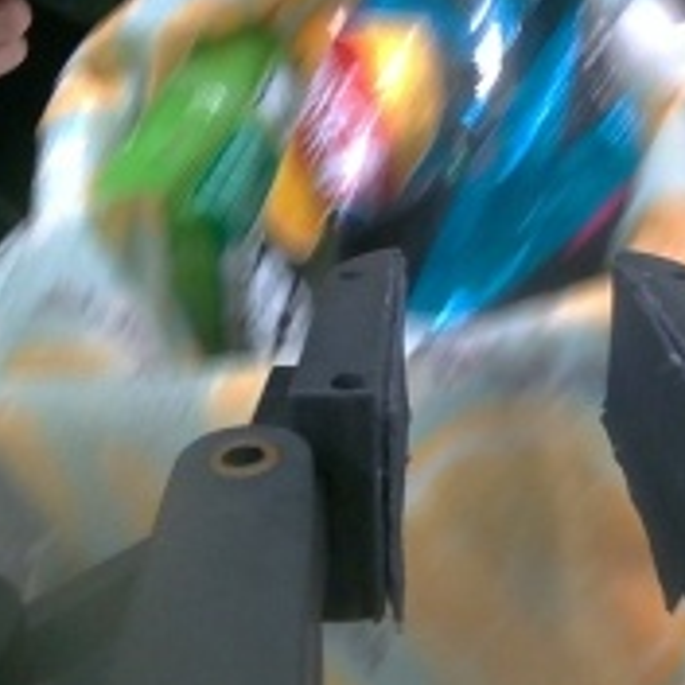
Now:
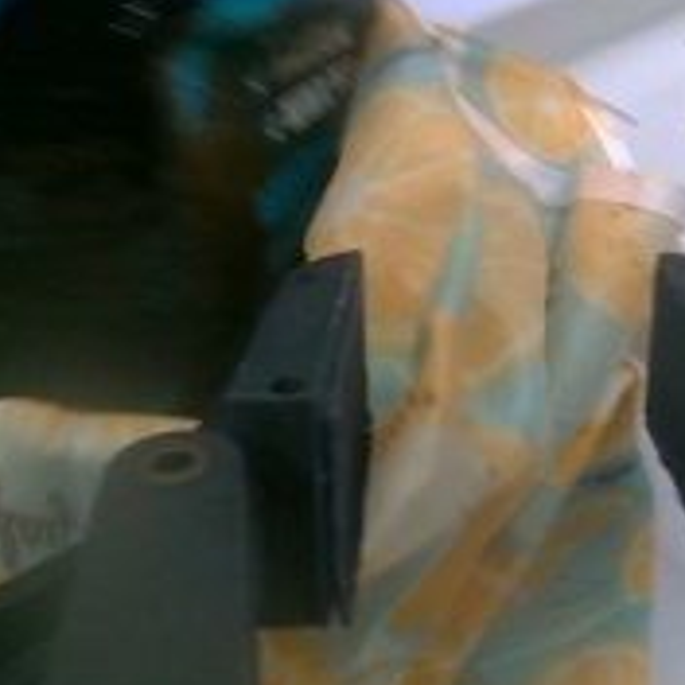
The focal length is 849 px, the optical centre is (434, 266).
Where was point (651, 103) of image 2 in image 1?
out of view
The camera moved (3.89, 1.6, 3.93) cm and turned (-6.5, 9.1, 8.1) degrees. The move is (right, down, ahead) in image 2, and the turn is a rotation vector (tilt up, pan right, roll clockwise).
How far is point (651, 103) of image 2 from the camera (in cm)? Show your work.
In image 1: out of view, so can't triangulate
Depth ≈ 33.6 cm
